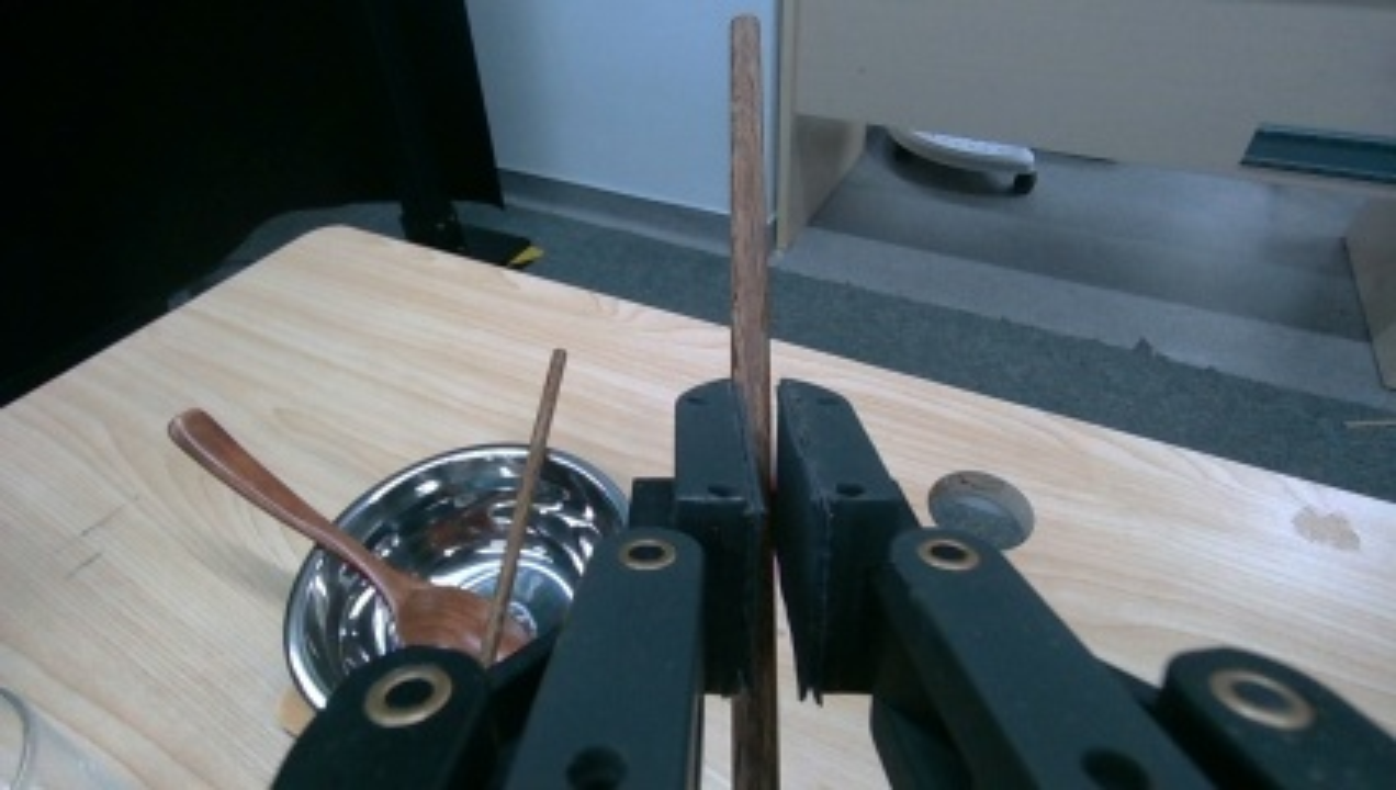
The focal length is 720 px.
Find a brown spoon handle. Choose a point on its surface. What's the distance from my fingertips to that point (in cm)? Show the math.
Where the fingertips would meet: at (752, 436), depth ≈ 11.2 cm
Brown spoon handle: at (202, 436), depth ≈ 28.5 cm
Ahead = object depth - fingertip depth = 28.5 - 11.2 = 17.3 cm
Right of the fingertips ≈ -20.7 cm
Down from the fingertips ≈ 1.0 cm
Distance = sqrt(ahead^2 + right^2 + down^2) = sqrt(17.3^2 + (-20.7)^2 + 1.0^2) = 27.0 cm
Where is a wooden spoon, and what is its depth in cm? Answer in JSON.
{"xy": [439, 613], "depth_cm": 28.2}
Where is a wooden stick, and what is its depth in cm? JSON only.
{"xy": [515, 551], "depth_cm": 27.3}
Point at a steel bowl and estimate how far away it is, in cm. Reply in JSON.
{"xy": [429, 518], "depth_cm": 31.7}
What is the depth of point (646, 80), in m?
1.53
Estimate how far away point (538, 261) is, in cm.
163.6
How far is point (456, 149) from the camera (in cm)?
144.4
